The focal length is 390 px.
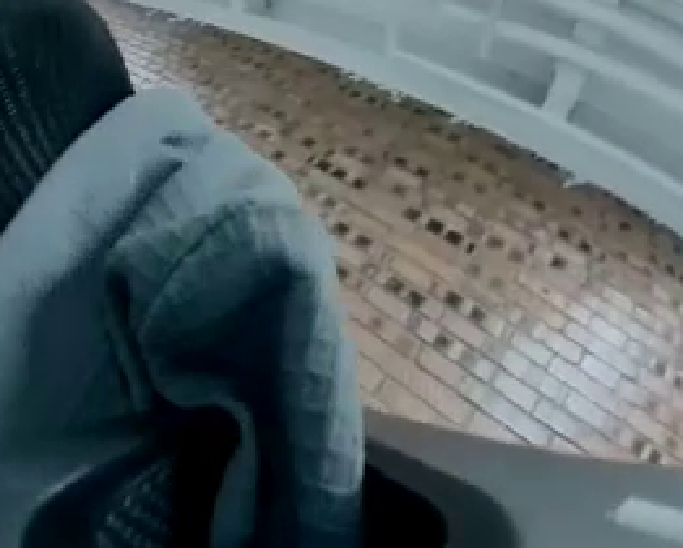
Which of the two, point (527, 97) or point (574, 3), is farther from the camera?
point (527, 97)

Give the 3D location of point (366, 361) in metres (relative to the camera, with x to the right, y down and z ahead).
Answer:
(0.061, 0.207, 0.955)

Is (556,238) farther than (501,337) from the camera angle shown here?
Yes

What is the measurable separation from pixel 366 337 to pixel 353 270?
19.6cm

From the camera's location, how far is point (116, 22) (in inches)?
73.58

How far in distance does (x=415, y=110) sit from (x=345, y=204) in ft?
1.989

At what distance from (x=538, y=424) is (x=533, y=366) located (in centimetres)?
14.2

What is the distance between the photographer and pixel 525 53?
1.552 metres

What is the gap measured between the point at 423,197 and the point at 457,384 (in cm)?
59.0

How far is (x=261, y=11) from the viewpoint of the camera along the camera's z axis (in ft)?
7.015

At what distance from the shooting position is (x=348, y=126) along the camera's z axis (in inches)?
55.86

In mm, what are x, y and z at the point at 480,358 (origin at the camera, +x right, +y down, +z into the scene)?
(344, 211, 990)

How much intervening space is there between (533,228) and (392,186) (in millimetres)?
467

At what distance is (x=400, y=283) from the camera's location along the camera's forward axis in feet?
3.542

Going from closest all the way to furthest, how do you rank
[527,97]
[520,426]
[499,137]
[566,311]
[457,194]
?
[520,426] → [566,311] → [457,194] → [499,137] → [527,97]

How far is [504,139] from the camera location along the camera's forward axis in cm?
146.5

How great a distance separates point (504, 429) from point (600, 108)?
1.496m

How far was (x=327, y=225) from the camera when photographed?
1155 mm

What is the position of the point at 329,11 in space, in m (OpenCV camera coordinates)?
(-0.013, -1.483, 1.958)

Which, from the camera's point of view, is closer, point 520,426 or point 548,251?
point 520,426

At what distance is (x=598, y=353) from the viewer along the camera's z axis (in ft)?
3.369

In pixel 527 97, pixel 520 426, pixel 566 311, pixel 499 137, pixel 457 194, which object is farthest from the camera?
pixel 527 97

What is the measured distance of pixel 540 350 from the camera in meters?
1.016
